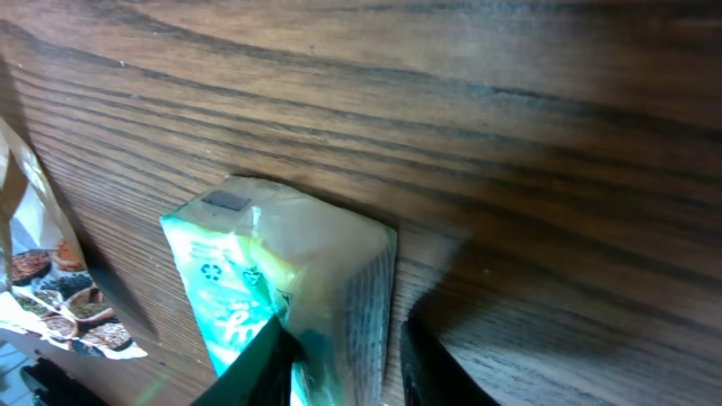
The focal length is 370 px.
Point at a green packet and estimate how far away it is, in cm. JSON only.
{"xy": [282, 255], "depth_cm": 7.4}
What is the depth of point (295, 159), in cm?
8.7
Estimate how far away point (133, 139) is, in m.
0.115
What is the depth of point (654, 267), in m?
0.061
